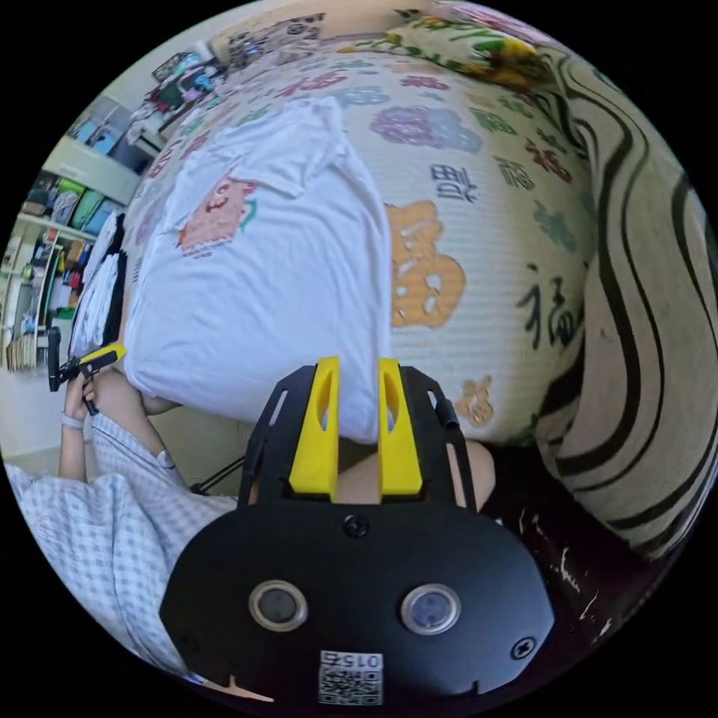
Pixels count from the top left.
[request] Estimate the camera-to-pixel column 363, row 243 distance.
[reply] 26.8 cm
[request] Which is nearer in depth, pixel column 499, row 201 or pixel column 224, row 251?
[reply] pixel column 499, row 201
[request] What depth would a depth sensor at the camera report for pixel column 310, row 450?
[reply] 6.9 cm
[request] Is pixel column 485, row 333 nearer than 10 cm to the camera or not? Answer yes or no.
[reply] no
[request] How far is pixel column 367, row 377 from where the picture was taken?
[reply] 27.0 cm
